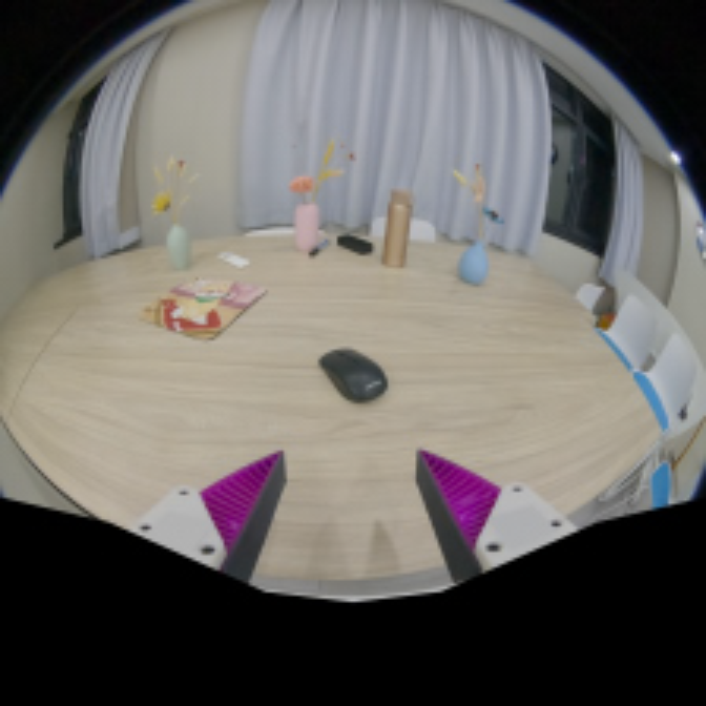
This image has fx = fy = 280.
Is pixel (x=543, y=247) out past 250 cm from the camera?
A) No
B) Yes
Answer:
A) No
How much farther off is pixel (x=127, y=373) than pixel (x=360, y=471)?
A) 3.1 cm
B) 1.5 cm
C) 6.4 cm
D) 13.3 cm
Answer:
C) 6.4 cm
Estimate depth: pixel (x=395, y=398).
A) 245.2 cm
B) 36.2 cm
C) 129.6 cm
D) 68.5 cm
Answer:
B) 36.2 cm
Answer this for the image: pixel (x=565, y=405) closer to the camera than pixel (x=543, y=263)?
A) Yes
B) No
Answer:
A) Yes
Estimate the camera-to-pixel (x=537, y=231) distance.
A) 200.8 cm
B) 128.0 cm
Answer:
B) 128.0 cm
